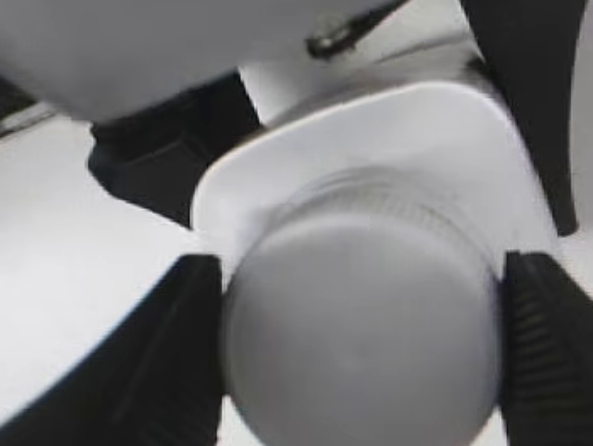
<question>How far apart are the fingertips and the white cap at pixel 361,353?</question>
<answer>21 mm</answer>
